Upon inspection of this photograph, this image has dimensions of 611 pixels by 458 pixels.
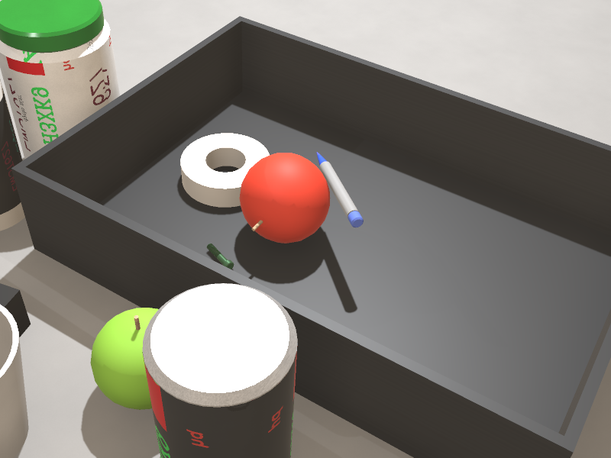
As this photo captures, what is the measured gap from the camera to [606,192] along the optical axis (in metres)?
0.560

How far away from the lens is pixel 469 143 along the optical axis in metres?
0.600

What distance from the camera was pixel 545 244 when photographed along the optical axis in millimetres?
569

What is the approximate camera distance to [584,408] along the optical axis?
0.378 m

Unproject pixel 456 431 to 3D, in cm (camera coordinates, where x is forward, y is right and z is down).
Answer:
(40.0, 8.1, 10.8)

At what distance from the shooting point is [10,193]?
0.546 m

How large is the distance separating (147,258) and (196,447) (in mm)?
146

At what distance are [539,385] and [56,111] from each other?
1.246 feet

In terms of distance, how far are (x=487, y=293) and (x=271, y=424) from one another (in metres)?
0.227

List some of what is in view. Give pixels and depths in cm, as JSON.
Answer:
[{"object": "can", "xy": [221, 374], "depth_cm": 34.1}, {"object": "jar", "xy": [55, 66], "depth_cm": 51.3}]

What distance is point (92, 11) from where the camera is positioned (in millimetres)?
525

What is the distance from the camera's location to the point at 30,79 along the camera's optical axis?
51.9 centimetres

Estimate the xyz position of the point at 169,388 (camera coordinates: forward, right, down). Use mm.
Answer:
(338, -61, 72)

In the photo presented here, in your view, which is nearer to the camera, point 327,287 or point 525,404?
point 525,404

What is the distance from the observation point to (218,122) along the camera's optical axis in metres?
0.665

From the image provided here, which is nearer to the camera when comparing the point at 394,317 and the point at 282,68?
the point at 394,317

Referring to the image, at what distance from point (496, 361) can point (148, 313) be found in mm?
224

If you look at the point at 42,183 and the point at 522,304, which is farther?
the point at 522,304
